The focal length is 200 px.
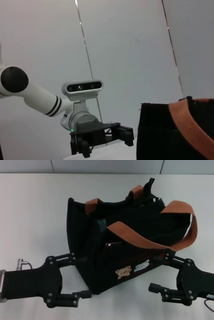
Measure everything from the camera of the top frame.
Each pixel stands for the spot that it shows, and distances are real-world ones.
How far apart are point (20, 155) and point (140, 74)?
2.065ft

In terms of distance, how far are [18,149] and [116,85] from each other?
49.5 cm

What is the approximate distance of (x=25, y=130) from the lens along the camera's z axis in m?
0.855

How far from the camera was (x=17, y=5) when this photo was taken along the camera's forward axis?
856 millimetres

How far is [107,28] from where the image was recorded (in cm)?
93.1

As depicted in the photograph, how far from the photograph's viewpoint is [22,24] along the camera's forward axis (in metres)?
0.859

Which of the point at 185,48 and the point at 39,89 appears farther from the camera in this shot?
the point at 185,48

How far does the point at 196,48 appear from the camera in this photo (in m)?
0.885

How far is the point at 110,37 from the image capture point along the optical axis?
93.4 cm

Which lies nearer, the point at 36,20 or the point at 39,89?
the point at 39,89

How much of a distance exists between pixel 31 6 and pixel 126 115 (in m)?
0.639

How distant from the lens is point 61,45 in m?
0.891

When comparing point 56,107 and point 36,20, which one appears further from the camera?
point 36,20

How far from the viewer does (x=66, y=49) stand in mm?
895

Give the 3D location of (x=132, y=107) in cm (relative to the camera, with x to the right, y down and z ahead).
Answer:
(11.2, 12.8, 95.7)

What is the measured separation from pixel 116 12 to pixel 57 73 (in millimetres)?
387

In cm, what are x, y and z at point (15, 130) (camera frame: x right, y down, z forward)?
(-38.7, 20.8, 84.7)

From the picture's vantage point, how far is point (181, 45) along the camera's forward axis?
3.121 feet

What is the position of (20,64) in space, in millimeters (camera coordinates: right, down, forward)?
(-370, -66, 854)

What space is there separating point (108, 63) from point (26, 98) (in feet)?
1.553

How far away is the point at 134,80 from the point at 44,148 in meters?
0.499
